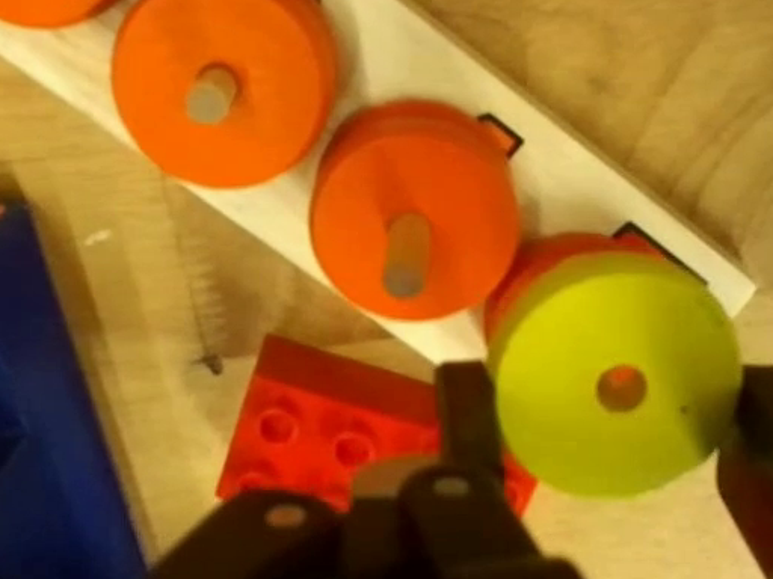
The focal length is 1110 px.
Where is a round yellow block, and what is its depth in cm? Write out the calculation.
Pixel: (612, 350)
Edge pixels: (497, 395), (738, 351)
Apparent size = √((738 − 497)² + (395 − 351)²) = 245 px
Actual size ≈ 3.4 cm
Depth = focal length × actual size / apparent size = 1110 × 3.4 / 245 = 15.4 cm
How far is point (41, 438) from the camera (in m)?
0.223
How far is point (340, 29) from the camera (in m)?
0.202
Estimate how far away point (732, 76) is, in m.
0.214
